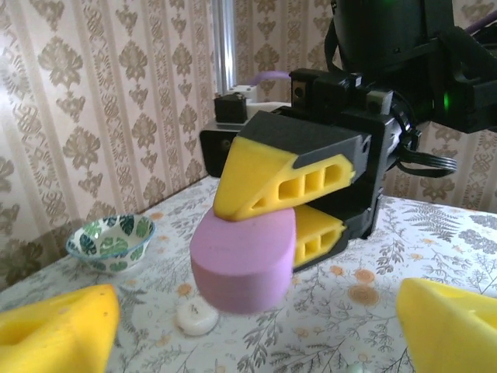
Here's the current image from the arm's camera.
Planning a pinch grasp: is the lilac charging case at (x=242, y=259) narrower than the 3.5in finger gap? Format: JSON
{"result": true}
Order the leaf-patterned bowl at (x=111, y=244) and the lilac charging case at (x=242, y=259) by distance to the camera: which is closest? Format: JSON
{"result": "lilac charging case"}
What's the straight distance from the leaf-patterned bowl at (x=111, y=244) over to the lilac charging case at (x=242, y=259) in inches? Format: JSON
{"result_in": 17.7}
